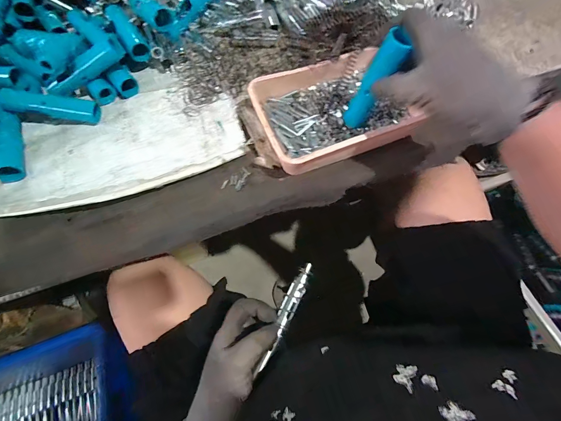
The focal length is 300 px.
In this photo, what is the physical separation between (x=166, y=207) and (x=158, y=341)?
0.542 feet

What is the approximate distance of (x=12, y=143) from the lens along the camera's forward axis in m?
0.37

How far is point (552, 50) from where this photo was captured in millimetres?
476

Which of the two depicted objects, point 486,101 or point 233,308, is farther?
point 233,308

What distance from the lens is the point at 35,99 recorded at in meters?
0.38

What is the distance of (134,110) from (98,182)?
0.459 ft

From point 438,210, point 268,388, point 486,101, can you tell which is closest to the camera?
point 486,101

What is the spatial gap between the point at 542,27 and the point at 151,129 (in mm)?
632

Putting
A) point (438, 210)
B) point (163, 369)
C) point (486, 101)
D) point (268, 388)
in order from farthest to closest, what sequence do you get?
point (438, 210)
point (163, 369)
point (268, 388)
point (486, 101)

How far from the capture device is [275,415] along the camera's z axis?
263 millimetres

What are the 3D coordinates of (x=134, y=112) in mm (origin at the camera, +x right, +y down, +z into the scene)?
(-215, -143, 417)

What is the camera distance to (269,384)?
1.058ft

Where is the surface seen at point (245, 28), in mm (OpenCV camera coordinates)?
(-58, -290, 463)

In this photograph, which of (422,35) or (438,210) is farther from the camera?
(438,210)

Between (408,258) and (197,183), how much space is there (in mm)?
321

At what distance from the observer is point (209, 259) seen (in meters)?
0.91

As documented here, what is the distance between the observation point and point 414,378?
9.18 inches

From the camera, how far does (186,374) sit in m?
0.37

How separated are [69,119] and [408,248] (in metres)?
0.52

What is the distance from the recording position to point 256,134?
0.40 metres

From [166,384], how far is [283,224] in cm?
62.2

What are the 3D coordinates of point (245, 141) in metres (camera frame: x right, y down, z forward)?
(-0.048, -0.092, 0.390)

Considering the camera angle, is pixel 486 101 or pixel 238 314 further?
pixel 238 314
